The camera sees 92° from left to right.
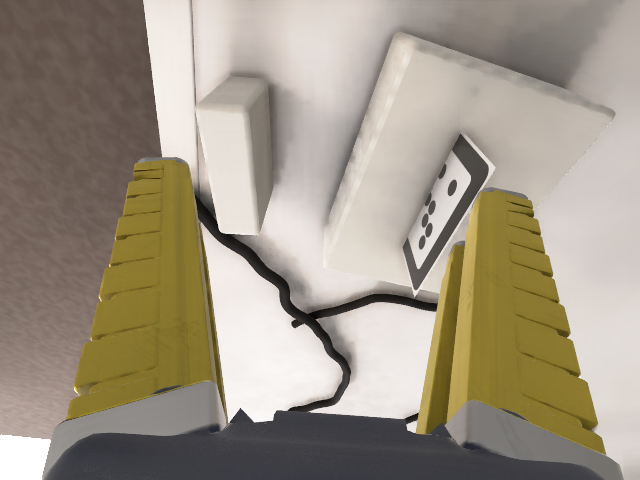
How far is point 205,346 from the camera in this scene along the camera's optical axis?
0.07 metres

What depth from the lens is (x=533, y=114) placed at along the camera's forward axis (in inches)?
6.97

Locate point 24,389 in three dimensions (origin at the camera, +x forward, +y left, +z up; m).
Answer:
(2.240, 2.144, -1.085)

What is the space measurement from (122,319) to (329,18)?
0.21 m

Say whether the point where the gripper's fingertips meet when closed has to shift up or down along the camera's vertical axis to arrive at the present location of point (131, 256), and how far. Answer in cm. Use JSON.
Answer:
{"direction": "down", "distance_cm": 1.7}

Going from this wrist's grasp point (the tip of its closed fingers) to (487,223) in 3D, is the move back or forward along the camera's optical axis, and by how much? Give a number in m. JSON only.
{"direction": "back", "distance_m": 0.034}

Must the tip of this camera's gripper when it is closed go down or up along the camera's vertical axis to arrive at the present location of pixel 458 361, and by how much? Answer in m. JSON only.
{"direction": "down", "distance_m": 0.043}

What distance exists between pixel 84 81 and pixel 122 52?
163 millimetres

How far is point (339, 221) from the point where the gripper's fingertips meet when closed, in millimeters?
88

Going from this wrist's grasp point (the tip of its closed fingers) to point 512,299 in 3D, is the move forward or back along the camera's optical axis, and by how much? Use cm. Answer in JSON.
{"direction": "back", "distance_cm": 6.4}

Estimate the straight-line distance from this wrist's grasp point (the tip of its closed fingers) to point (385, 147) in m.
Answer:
0.07

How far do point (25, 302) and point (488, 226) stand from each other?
2191 mm

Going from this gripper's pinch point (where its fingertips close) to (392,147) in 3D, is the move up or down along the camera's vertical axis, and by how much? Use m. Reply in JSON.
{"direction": "up", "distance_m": 0.045}

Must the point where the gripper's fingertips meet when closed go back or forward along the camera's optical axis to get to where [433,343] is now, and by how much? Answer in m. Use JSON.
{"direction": "back", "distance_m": 0.031}

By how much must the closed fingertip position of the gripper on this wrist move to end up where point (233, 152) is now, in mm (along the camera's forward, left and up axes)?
(35, 56, 39)

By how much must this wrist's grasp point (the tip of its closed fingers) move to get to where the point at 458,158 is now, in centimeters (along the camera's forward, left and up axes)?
(3.5, -7.6, 3.5)

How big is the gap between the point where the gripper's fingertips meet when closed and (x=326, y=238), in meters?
0.13

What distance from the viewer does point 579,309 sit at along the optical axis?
0.37 meters

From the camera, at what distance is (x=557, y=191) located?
269mm

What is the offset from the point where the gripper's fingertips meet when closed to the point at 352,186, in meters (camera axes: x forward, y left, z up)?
(0.069, -0.017, 0.025)
